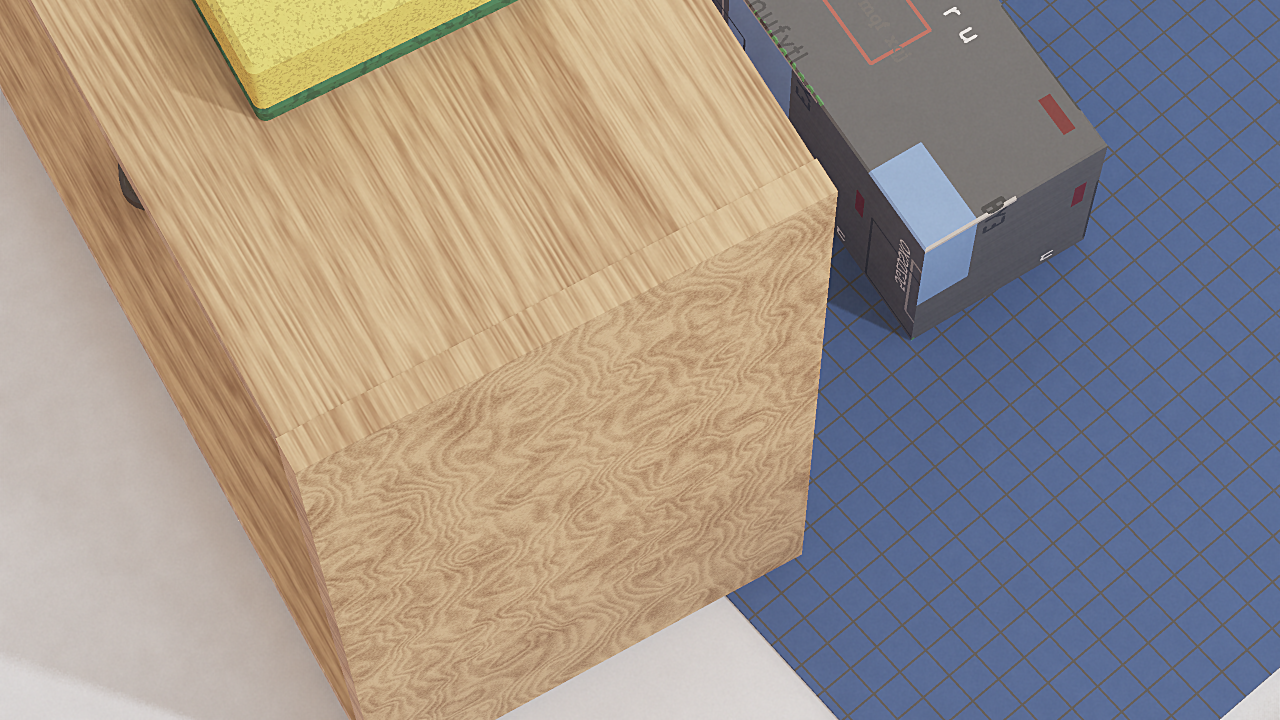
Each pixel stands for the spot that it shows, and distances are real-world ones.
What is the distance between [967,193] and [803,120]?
0.226ft

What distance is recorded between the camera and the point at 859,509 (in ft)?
3.844

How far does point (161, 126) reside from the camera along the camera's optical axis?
91.7 cm

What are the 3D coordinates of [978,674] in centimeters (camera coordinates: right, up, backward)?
(10.9, -10.2, -115.0)

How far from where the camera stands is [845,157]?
3.778 ft

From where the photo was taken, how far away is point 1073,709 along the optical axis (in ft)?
3.756

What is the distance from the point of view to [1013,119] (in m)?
1.144

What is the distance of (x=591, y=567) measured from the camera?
106.4 centimetres

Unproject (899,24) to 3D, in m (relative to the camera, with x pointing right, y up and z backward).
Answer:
(0.084, 0.109, -1.157)

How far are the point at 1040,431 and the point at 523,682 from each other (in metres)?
0.195

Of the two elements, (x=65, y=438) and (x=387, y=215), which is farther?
(x=65, y=438)

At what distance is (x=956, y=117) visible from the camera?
114.4cm

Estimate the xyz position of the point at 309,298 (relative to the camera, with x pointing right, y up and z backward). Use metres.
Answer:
(-0.083, 0.016, -0.898)

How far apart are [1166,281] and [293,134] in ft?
1.288

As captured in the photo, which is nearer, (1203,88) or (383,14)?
(383,14)

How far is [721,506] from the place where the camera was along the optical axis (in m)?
1.079

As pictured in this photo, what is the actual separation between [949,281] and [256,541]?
242 mm

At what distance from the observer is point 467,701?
111.3 centimetres

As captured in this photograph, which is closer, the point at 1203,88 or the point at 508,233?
the point at 508,233

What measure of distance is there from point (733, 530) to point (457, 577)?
0.414ft

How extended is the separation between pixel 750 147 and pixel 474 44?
3.05 inches
